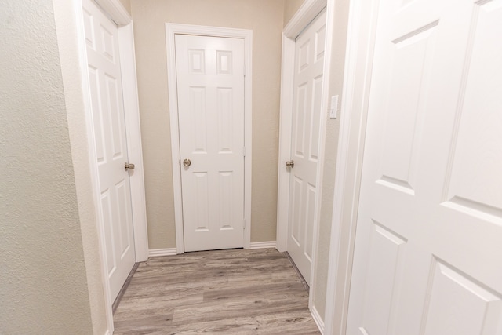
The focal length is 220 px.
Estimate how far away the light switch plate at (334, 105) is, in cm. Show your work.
Edges: (334, 95), (333, 119)
Physical size ~ 12.7 cm
Size in pixels = sqrt((334 - 333)**2 + (119 - 95)**2) = 24 px
Distance from the camera = focal length * physical size / size in pixels = 220 * 12.7 / 24 = 116.4 cm
